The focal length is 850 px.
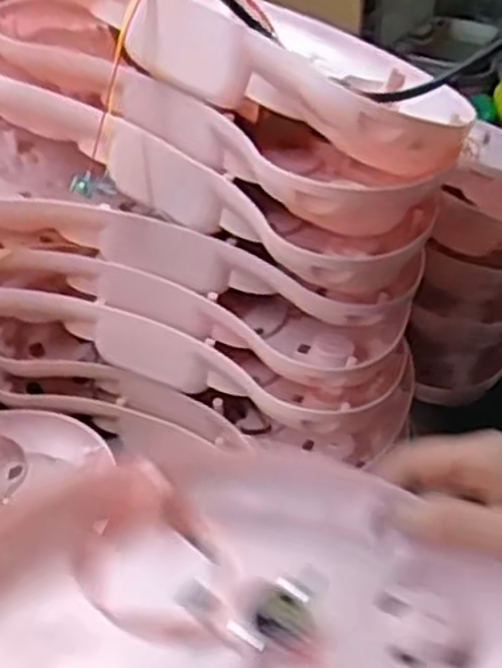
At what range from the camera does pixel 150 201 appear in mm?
573

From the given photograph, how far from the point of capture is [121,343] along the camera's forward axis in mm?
614

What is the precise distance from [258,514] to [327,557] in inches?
1.60

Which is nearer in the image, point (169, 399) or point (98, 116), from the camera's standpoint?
point (98, 116)

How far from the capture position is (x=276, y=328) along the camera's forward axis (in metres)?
0.598

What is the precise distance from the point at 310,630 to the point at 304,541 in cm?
5.6

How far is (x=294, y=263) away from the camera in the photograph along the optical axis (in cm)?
49.0

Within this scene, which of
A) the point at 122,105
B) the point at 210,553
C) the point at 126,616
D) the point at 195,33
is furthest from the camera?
the point at 122,105

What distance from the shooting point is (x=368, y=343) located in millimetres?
594

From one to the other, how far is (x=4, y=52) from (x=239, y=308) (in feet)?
0.763

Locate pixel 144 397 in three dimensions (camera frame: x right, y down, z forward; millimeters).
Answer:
(-78, 49, 639)

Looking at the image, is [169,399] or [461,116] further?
[169,399]

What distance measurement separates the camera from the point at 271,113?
525 millimetres

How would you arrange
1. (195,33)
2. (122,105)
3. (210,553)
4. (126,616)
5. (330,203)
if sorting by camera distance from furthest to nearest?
(122,105) > (195,33) > (330,203) > (210,553) > (126,616)

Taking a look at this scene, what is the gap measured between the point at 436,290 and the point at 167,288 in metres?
0.244

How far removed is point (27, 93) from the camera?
573mm

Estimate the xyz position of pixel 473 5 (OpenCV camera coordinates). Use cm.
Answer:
(36.4, -53.0, 140.5)

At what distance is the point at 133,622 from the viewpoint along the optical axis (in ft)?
1.179

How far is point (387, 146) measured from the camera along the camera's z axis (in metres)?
0.464

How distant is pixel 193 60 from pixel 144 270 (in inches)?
5.60

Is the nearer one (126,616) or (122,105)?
(126,616)

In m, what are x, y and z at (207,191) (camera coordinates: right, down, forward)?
(-0.025, -0.087, 0.540)

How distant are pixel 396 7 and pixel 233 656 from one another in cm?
98.2
